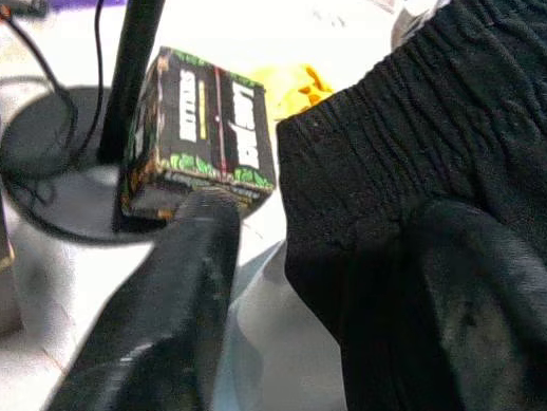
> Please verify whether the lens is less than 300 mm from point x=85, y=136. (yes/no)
no
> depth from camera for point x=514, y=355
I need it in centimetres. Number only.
6.1
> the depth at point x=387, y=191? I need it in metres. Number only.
0.108
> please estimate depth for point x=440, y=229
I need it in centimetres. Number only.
8.4
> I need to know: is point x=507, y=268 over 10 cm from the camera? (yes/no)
no
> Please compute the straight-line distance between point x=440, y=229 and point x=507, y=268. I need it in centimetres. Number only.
1.9
